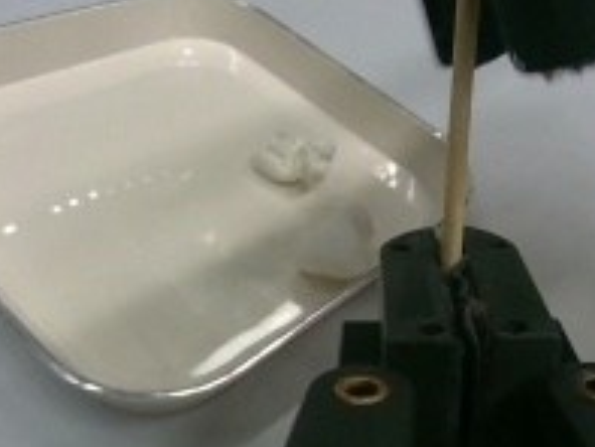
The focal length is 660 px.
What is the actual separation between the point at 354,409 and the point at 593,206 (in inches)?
8.53

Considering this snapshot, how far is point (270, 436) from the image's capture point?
0.162 m

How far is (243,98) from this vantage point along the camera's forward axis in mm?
261

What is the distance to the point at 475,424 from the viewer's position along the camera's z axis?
7.6 centimetres

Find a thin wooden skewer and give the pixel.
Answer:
(460,95)

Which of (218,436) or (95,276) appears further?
(95,276)

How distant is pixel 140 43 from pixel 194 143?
0.194ft

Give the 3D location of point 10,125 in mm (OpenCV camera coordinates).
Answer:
(-91, -31, 227)

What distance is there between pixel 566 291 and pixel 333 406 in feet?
0.558

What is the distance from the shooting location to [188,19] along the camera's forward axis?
0.278 m

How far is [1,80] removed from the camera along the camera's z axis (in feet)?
0.779

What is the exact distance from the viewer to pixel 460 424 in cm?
7.8

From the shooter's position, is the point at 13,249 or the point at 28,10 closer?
the point at 13,249

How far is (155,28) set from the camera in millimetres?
272

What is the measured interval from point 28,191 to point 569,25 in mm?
181

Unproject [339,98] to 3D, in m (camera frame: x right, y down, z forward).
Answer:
(0.017, -0.048, 0.254)

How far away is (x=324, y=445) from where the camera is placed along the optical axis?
0.206 feet

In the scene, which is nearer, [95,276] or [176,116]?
[95,276]
